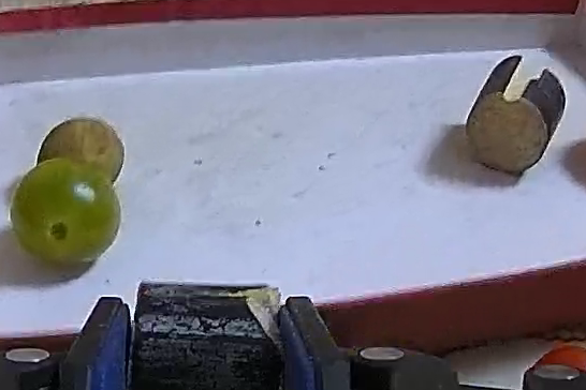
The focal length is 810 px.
the green fruit near column 63, row 212–the red-rimmed white cardboard tray near column 291, row 130 distance: 0.118m.
required jaw opening for the green fruit near column 63, row 212: 0.034m.
which farther the green fruit near column 63, row 212 vs the red-rimmed white cardboard tray: The red-rimmed white cardboard tray.
